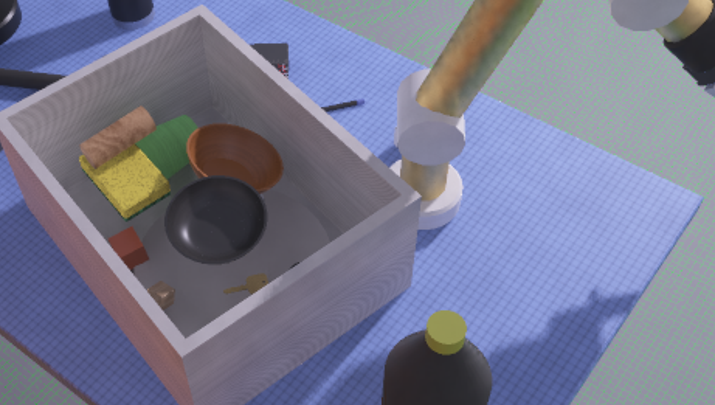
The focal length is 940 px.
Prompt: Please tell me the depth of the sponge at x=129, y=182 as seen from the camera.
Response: 3.5 ft

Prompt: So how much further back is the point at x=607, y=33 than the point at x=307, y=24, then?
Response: 3.6 ft

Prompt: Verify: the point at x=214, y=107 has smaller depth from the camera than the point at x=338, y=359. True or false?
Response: false

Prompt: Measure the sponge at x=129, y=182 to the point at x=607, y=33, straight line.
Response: 5.7 ft

